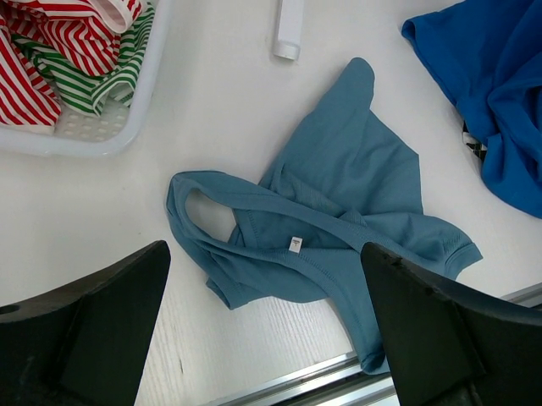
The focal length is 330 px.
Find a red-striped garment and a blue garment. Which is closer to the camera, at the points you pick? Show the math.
Red-striped garment: at (83, 30), depth ≈ 29.9 cm
Blue garment: at (340, 189), depth ≈ 38.5 cm
Depths: 29.9 < 38.5
Answer: red-striped garment
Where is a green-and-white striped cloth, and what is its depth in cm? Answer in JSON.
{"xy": [83, 92], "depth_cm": 34.7}
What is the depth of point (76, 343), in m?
0.077
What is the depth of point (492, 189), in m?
0.428
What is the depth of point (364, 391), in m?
0.358
